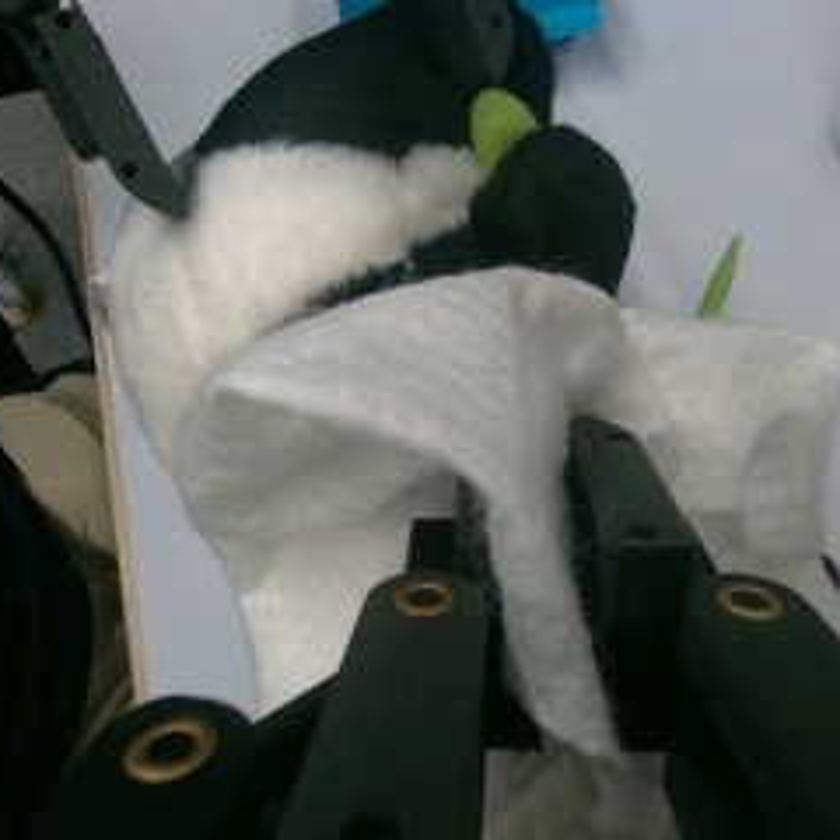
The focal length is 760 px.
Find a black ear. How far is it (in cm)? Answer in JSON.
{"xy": [554, 201], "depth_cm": 14.9}
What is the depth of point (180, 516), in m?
0.277
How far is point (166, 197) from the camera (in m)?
0.148
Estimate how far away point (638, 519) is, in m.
0.079
